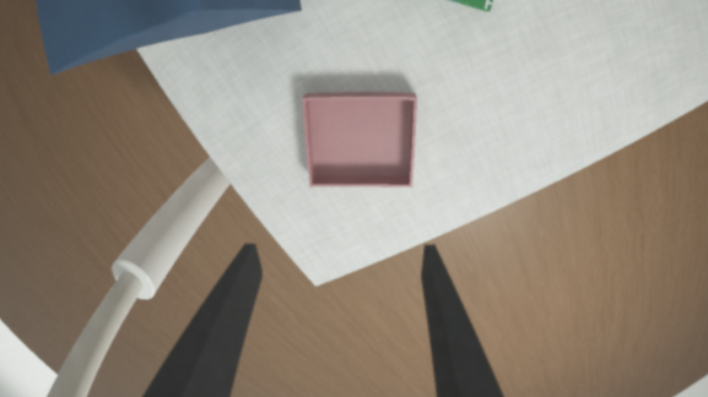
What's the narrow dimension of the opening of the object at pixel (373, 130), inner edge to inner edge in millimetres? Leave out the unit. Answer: 95
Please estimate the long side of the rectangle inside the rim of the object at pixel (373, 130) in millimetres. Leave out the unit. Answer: 109
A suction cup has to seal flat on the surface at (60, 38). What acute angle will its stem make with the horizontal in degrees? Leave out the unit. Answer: 90
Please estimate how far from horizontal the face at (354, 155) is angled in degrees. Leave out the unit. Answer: 0
